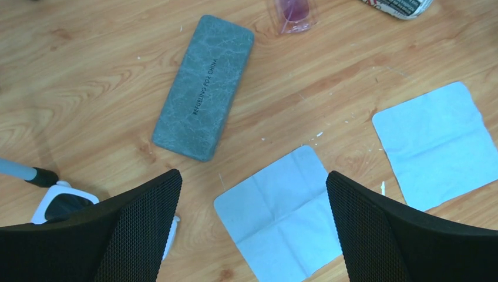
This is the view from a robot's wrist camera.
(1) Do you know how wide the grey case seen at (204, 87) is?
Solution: About 67 millimeters.
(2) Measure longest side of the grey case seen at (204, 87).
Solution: About 159 millimeters.
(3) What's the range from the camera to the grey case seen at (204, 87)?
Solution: About 277 millimeters.
